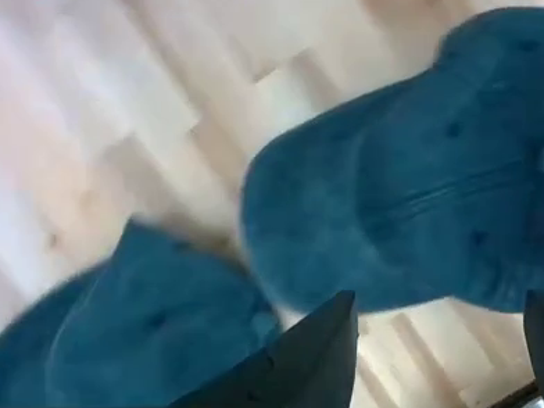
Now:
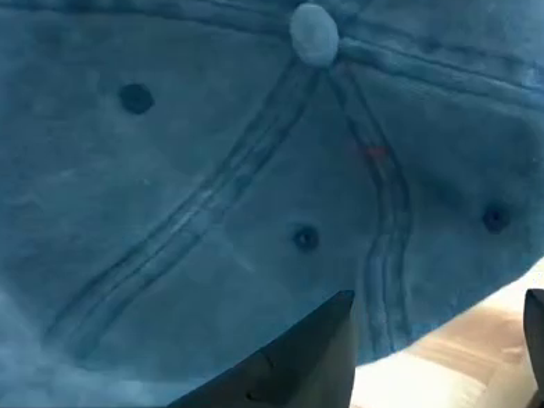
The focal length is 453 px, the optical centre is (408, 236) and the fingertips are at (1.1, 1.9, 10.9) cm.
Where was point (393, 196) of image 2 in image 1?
[530, 247]
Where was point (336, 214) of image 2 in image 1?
[499, 235]
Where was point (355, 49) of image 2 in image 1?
out of view
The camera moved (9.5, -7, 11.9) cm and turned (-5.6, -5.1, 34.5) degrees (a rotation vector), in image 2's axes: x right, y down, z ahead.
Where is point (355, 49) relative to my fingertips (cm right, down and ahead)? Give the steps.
Same point in image 1: out of view, so can't triangulate
Depth by eye ≈ 13.4 cm
Right of the camera = (x - centre x) * depth / focal length = (355 - 408) * 13.4 / 453 = -1.6 cm
Down from the camera = (y - centre y) * depth / focal length = (49 - 236) * 13.4 / 453 = -5.5 cm
From the fingertips = (right, down, depth) - fingertips = (-1.6, -5.5, 13.4) - (1.1, 1.9, 10.9) = (-2.7, -7.4, 2.5) cm
Between the fingers? no
